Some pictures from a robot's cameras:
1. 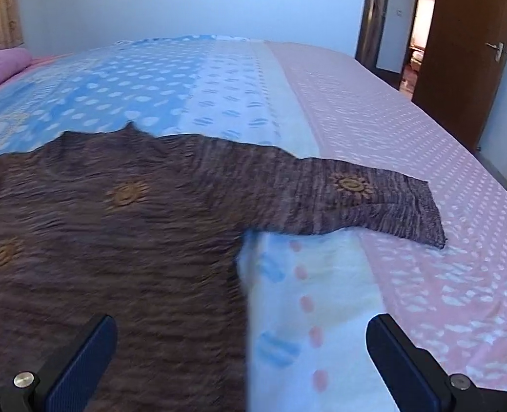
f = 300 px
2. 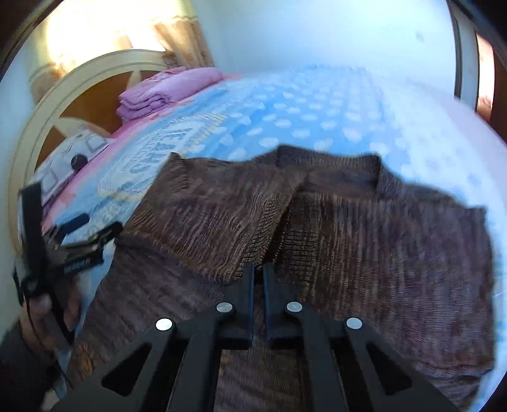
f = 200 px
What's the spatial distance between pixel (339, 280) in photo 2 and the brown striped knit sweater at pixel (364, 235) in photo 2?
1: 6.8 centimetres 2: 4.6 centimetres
2

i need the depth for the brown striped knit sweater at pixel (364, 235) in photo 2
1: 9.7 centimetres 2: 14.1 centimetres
2

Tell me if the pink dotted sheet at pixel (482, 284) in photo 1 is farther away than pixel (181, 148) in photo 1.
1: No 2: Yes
1

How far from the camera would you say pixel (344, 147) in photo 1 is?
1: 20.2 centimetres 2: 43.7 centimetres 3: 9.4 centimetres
2

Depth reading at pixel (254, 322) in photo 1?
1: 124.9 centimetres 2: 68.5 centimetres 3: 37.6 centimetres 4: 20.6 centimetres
4

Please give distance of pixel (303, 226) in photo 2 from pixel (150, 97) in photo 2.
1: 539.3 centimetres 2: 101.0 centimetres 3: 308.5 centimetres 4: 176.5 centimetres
2

